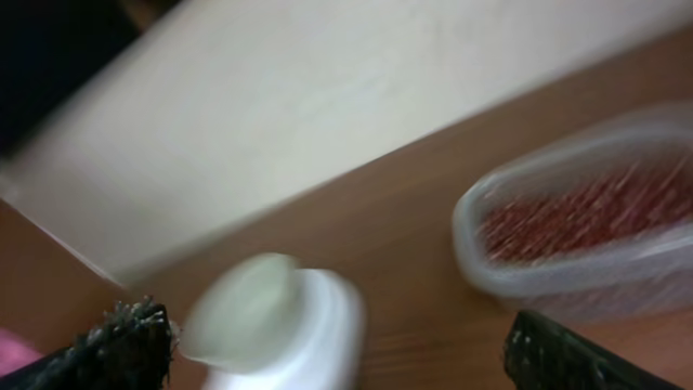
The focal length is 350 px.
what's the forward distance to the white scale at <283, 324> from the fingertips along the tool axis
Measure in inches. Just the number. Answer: 5.9
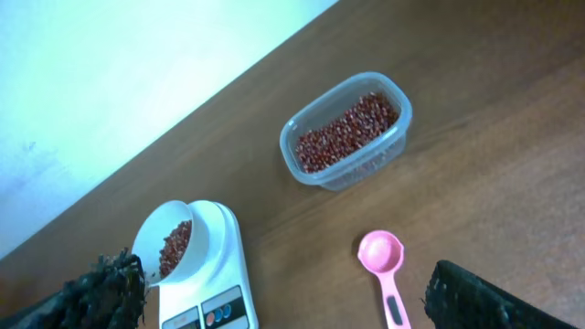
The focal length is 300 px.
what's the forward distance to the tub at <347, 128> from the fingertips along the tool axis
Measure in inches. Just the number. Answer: 12.3
